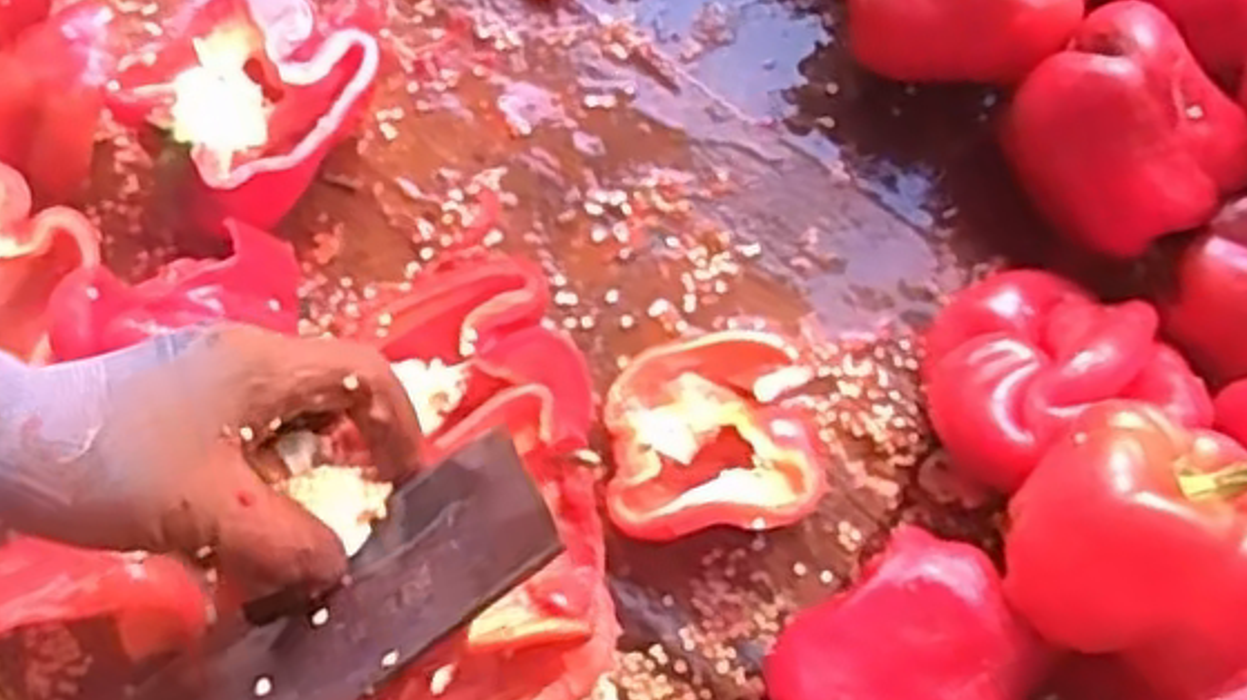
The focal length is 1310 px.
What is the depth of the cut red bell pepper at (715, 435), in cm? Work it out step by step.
Edge pixels: (607, 435), (819, 436)
Physical size ≈ 8.5 cm
Size in pixels = √((819 - 607)² + (436 - 435)²) = 212 px
Depth = focal length · physical size / size in pixels = 1310 · 8.5 / 212 = 52.5 cm
